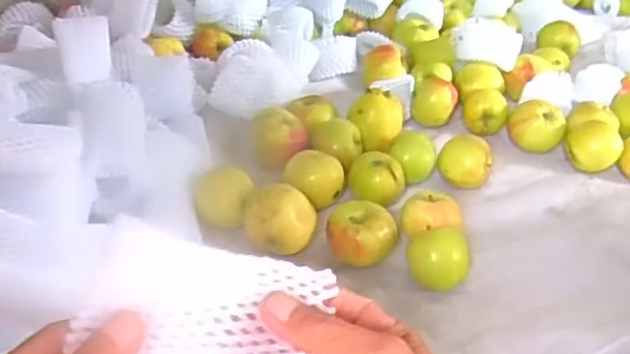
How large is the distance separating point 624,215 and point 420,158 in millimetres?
250

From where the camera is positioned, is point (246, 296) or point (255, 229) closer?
point (246, 296)

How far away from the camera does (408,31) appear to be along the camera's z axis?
99.3 centimetres

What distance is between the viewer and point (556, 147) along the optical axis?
2.653 feet

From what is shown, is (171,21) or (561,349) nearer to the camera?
(561,349)

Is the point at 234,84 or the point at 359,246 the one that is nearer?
the point at 359,246

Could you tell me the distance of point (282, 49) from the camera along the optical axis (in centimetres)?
83.1

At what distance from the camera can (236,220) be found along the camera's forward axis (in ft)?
2.001

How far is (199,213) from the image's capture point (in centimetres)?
61.5

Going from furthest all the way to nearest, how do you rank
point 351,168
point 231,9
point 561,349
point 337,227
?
1. point 231,9
2. point 351,168
3. point 337,227
4. point 561,349

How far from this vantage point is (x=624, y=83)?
89.4 cm

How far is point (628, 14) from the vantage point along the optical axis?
49.17 inches

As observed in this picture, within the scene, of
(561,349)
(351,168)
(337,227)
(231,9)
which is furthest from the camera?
(231,9)

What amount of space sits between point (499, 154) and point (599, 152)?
11.5cm

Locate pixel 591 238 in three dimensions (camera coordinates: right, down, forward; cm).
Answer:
(30.6, 6.8, 70.8)

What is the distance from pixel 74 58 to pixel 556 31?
0.747 m

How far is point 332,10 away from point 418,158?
0.382 meters

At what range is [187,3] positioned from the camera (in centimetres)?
91.8

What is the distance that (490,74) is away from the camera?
0.879 metres

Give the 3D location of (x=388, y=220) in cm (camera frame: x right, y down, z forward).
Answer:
(7.1, 4.1, 61.3)

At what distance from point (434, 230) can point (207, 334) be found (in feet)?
1.077

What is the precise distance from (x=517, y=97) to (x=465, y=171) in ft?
0.731

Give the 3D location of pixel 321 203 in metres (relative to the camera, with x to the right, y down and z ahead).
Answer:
(0.007, 0.028, 0.667)
